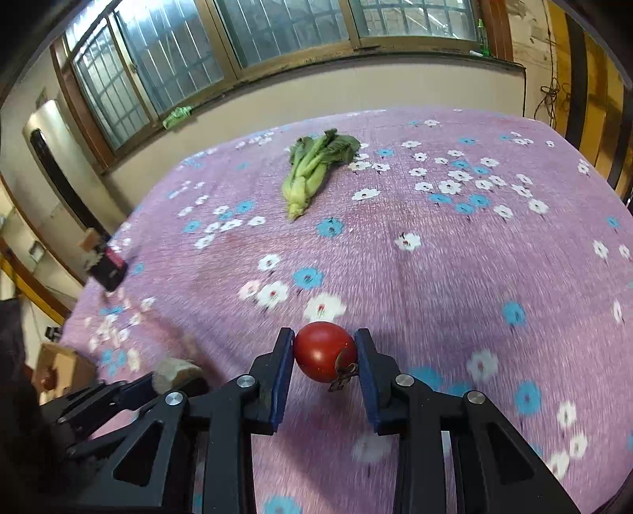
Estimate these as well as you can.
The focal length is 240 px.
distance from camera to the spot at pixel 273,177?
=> 30.1 cm.
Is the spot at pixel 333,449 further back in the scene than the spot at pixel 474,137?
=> No.
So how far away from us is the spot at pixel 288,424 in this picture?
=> 12.0 cm.
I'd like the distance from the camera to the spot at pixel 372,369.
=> 8.7 cm.
